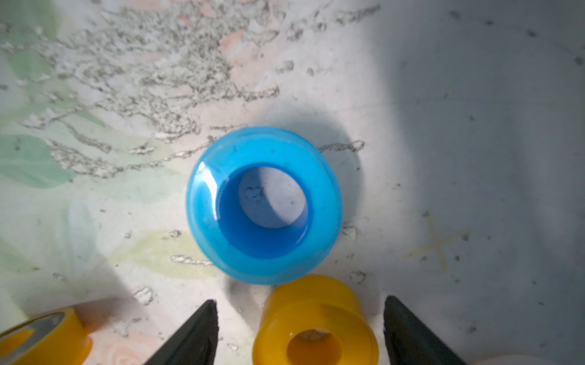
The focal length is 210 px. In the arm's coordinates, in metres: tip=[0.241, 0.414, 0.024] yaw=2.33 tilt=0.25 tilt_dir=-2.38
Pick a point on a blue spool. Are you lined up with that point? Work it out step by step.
Blue spool: pixel (260, 255)
Spot straight below the gripper: (296, 306)
Gap right in the picture ≈ -0.014 m
Gap up in the picture ≈ 0.029 m
Picture right, in the arm's axes = (cos(yaw), sin(yaw)) = (cos(2.33), sin(2.33)) = (-0.688, 0.725)
Picture up, in the arm's axes = (-sin(yaw), cos(yaw)) = (-0.725, -0.688)
Move = gap right × picture right + gap up × picture up = -0.014 × (-0.688, 0.725) + 0.029 × (-0.725, -0.688) = (-0.011, -0.030) m
New position = tip + move = (0.241, 0.414) + (-0.011, -0.030) = (0.230, 0.384) m
Distance to move = √((-0.011)² + (-0.030)²) = 0.032 m
Lined up (within 0.02 m)? 0.032 ≥ 0.02, so no
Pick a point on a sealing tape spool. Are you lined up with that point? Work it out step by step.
Sealing tape spool: pixel (64, 346)
Spot straight below the gripper: (296, 306)
Gap right in the picture ≈ -0.103 m
Gap up in the picture ≈ -0.014 m
Picture right, in the arm's axes = (cos(yaw), sin(yaw)) = (cos(2.33), sin(2.33)) = (-0.688, 0.725)
Picture up, in the arm's axes = (-sin(yaw), cos(yaw)) = (-0.725, -0.688)
Move = gap right × picture right + gap up × picture up = -0.103 × (-0.688, 0.725) + (-0.014) × (-0.725, -0.688) = (0.081, -0.065) m
New position = tip + move = (0.241, 0.414) + (0.081, -0.065) = (0.322, 0.349) m
Distance to move = √(0.081² + (-0.065)²) = 0.104 m
Lined up (within 0.02 m)? 0.104 ≥ 0.02, so no
